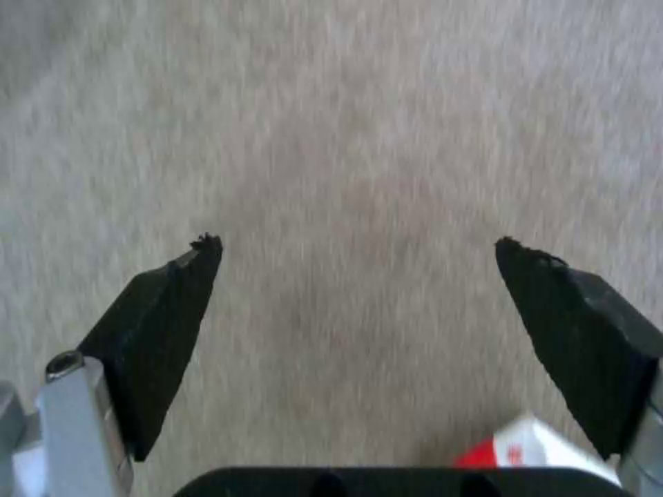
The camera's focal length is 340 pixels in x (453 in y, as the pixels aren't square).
Query: Range to the spot at pixel <302, 106> (cm)? Leave out the unit.
Result: 23.9
Query: So how far away from us is the spot at pixel <285, 133> in this picture (cm)? Leave out the unit.
Result: 23.6
Query: Say which is nearer to the lens: the spot at pixel <139, 302> or the spot at pixel <199, 149>.
Result: spot at pixel <139, 302>
